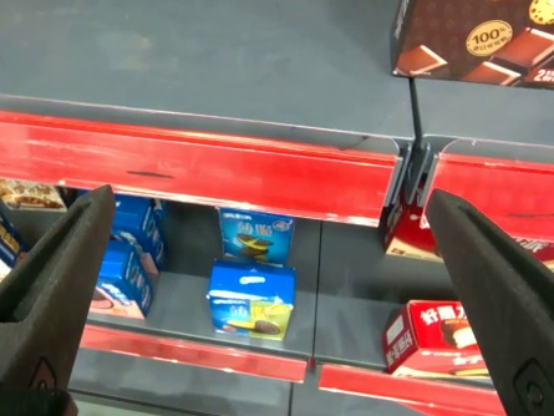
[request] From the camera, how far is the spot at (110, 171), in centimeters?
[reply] 22.3 centimeters.
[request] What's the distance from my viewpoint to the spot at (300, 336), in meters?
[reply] 0.553 meters.
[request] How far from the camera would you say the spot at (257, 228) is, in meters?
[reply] 0.530 meters.
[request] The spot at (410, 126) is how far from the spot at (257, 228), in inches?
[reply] 13.3 inches.
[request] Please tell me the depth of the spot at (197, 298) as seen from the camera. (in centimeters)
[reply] 57.0 centimeters.
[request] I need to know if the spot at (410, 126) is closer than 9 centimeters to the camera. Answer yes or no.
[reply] No.
